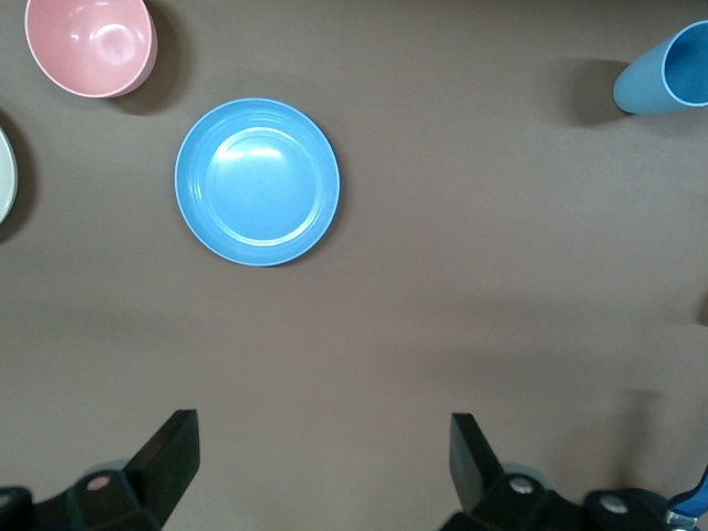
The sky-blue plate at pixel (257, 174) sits 53 cm from the camera.
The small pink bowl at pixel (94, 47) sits 50 cm from the camera.
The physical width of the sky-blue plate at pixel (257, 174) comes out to 20 cm.
